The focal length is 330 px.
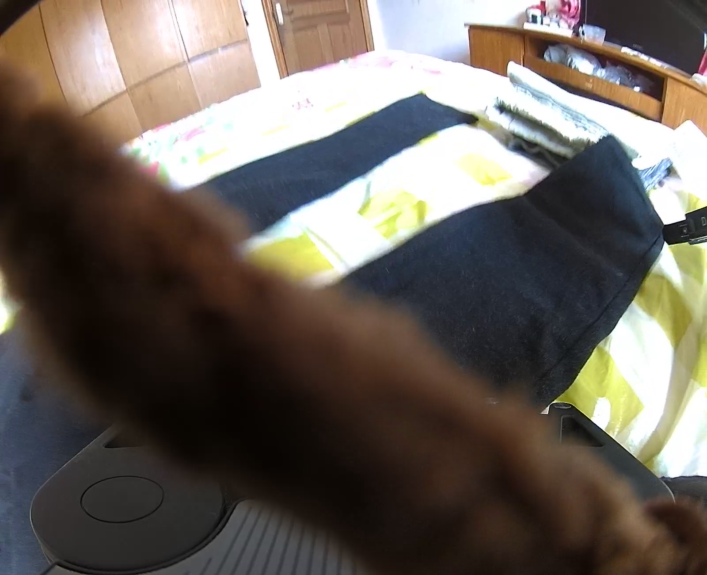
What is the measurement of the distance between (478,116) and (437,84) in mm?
249

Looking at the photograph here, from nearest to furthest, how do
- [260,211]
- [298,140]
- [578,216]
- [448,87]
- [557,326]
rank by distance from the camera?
[557,326], [578,216], [260,211], [298,140], [448,87]

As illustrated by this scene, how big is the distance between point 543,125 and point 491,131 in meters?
0.087

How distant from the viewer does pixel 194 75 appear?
1466 millimetres

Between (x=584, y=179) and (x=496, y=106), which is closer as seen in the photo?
(x=584, y=179)

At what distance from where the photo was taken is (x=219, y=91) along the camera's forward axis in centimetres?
162.3

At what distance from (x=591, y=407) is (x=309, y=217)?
0.256 m

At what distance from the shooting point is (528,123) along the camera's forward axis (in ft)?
0.946

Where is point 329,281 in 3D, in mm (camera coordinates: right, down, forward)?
(-17, -15, 223)

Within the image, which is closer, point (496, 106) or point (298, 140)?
point (496, 106)

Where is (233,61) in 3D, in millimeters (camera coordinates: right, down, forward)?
(-755, -1499, 1528)

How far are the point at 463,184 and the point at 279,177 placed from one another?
0.171m

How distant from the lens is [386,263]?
0.735 ft

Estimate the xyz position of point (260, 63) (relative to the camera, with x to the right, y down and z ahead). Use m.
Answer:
(-0.661, -1.688, 1.792)

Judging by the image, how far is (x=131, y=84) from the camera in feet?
4.212

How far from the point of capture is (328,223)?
27.2cm

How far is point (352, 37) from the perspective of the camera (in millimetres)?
2077

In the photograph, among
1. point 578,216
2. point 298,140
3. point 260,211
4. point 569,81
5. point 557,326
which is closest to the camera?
point 557,326

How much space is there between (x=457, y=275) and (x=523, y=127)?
22.9cm

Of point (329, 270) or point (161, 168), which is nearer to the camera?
point (329, 270)

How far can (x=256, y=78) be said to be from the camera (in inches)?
66.43

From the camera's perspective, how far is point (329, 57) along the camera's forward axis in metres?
2.144

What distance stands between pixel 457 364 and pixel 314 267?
12.5 cm
